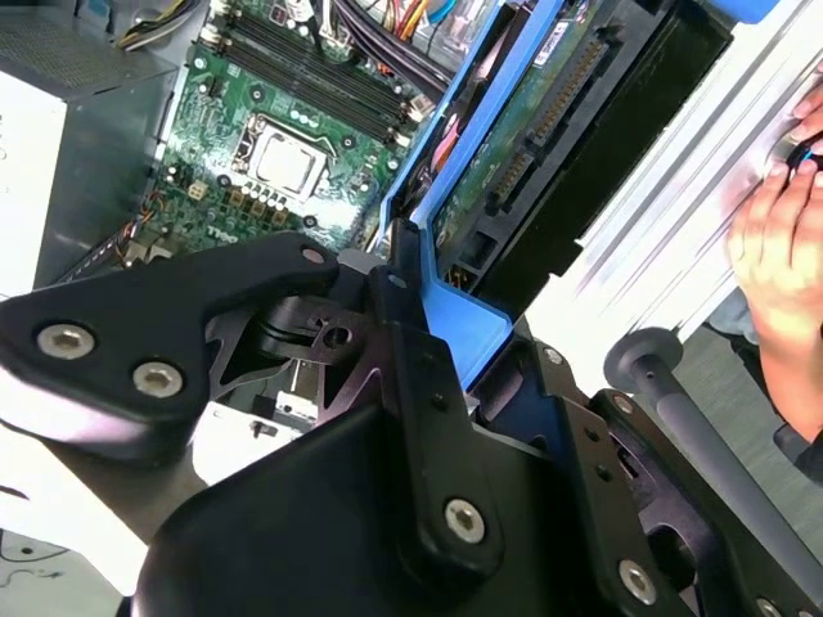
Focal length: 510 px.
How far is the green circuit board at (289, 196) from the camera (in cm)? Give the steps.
Physical size: about 17.2 cm
Endpoints: (170, 136), (368, 237)
Size in the image = sqrt((368 - 170)^2 + (237 - 136)^2) = 222 px
Depth = focal length * physical size / size in the image = 510 * 17.2 / 222 = 39.5 cm
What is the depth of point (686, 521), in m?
0.096
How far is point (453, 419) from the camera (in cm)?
8.1
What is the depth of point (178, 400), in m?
0.066
